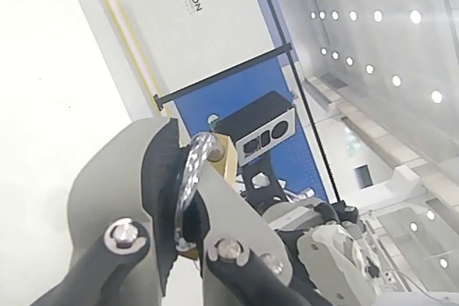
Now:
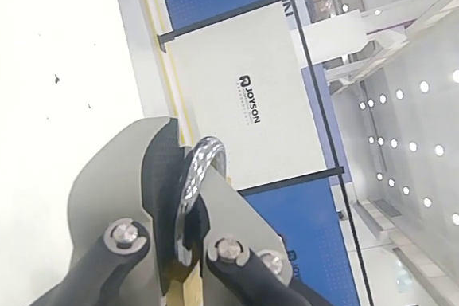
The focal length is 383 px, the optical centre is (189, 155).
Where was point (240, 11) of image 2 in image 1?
out of view
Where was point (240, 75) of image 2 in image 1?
out of view
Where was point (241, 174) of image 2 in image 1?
[191, 68]
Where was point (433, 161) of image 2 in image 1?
[372, 27]
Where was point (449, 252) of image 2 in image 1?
[392, 112]
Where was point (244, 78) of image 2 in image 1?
out of view
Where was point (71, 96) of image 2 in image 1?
out of view
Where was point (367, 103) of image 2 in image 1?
out of view
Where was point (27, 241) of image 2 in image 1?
out of view
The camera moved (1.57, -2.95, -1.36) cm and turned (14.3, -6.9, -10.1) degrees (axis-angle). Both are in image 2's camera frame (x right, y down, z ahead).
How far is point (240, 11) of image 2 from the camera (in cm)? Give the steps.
In image 1: out of view, so can't triangulate
Depth ~ 301.0 cm
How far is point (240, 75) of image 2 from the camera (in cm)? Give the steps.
In image 1: out of view, so can't triangulate
Depth ~ 304.8 cm
